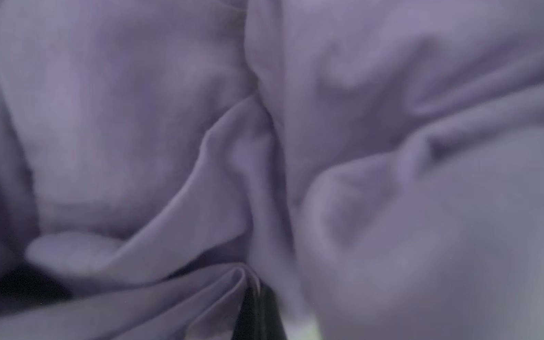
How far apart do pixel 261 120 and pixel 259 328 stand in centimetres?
6.2

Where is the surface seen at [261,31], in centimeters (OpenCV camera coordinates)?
(-0.3, -3.5, 6.3)

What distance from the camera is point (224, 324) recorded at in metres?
0.090

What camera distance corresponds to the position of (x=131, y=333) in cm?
8.1

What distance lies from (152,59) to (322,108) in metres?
0.048

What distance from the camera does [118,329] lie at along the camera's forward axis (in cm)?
8.0

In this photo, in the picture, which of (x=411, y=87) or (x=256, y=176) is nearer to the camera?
(x=411, y=87)

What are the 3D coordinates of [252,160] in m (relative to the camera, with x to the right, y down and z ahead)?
(-0.007, -0.003, 0.082)

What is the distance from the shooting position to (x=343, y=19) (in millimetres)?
55

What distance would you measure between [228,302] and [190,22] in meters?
0.091

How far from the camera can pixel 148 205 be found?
71 millimetres

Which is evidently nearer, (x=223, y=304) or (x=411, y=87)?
(x=411, y=87)

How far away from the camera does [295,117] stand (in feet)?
0.218

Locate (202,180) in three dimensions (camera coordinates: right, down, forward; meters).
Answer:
(-0.023, 0.003, 0.074)

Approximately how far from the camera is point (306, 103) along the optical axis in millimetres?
64

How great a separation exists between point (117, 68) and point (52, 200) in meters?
0.039

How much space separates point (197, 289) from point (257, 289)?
0.076 ft

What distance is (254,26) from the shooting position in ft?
0.205

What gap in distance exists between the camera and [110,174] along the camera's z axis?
0.061m

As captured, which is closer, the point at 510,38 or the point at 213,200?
the point at 510,38

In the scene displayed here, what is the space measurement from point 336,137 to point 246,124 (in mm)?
30
